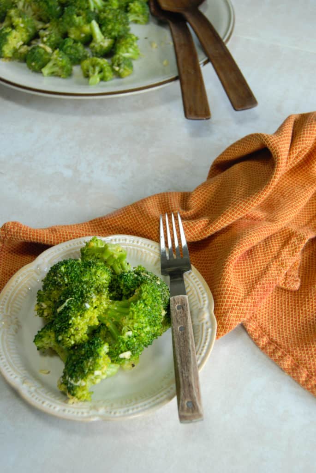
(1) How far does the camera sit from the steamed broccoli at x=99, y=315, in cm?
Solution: I'd say 59.3 cm.
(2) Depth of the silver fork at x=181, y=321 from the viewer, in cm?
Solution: Depth: 59.9 cm.
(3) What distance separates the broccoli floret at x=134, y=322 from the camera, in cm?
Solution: Around 58.3 cm.
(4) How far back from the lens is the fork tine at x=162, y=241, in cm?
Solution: About 68.3 cm.
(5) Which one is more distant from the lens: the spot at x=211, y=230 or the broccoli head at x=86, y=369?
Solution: That would be the spot at x=211, y=230.
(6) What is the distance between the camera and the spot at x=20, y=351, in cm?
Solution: Looks like 61.1 cm.
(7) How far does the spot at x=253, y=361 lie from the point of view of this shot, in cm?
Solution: The depth is 64.0 cm.
